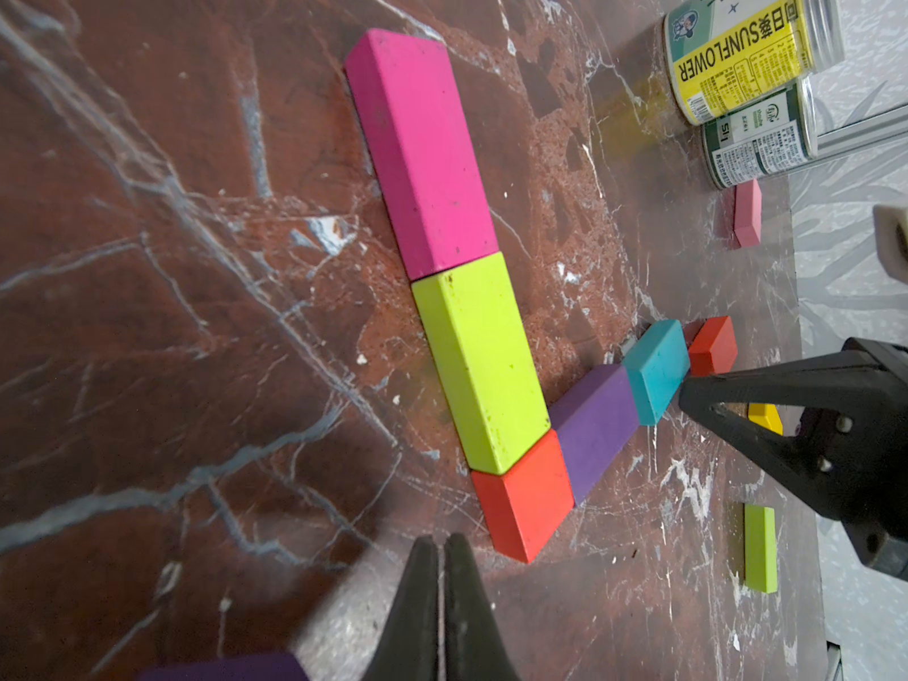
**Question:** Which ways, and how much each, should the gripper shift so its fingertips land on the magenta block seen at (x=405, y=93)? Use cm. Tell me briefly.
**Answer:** Should be 1.0 cm left, 9.7 cm up and 5.7 cm forward.

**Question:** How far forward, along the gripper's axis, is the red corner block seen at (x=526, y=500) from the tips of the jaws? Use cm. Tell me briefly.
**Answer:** 2.5 cm from the fingertips.

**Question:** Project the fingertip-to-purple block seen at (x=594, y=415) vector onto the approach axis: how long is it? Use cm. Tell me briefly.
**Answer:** Roughly 6.1 cm.

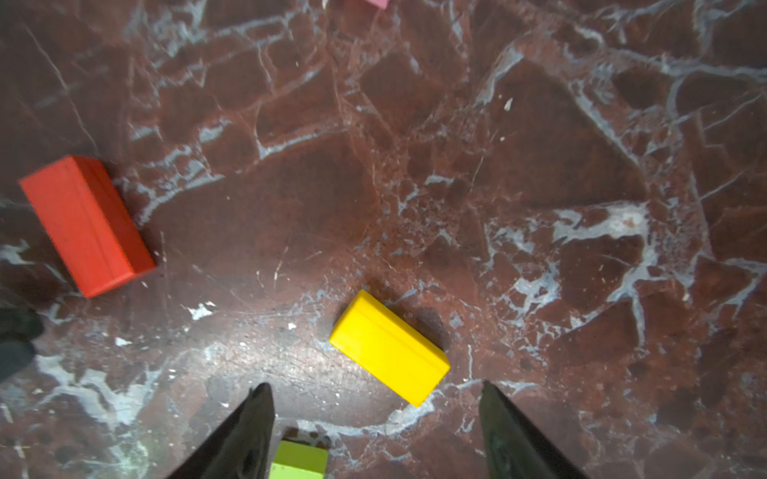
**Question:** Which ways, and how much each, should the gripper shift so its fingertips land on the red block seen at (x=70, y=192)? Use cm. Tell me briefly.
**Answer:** Should be 14.8 cm left, 5.0 cm up and 6.2 cm forward.

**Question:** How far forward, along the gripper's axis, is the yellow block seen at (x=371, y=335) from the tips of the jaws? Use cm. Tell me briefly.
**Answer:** 4.2 cm from the fingertips.

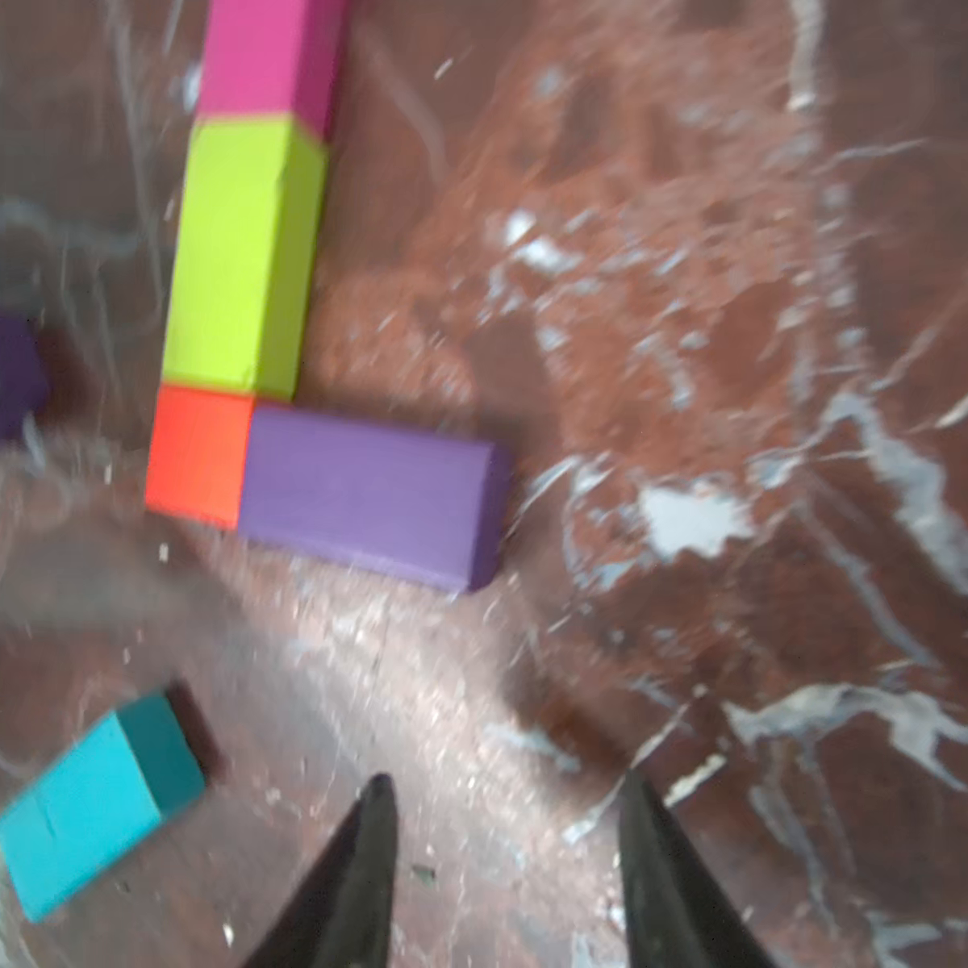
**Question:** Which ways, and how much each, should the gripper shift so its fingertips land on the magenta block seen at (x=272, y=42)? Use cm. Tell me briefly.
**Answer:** Should be 5.6 cm left, 11.8 cm up and 9.4 cm forward.

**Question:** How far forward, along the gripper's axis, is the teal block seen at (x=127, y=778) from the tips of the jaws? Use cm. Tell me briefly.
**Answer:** 3.0 cm from the fingertips.

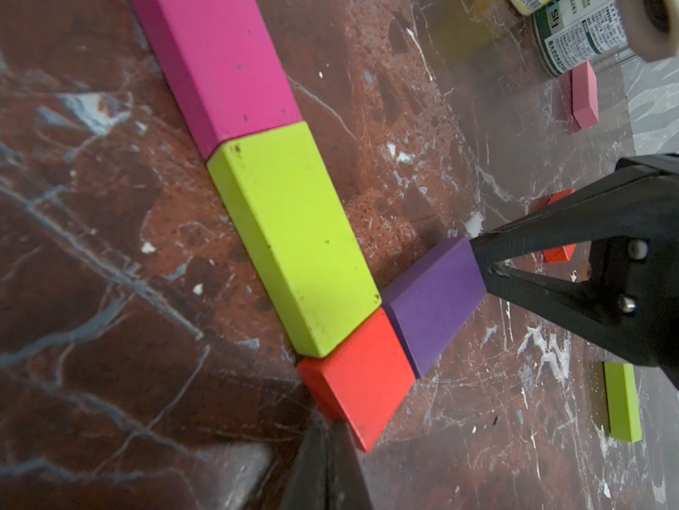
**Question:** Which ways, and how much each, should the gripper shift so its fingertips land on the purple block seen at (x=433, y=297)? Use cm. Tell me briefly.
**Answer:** Should be 4.1 cm right, 2.2 cm up and 4.0 cm forward.

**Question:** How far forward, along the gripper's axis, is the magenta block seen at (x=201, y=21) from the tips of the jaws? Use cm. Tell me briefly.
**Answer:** 3.3 cm from the fingertips.

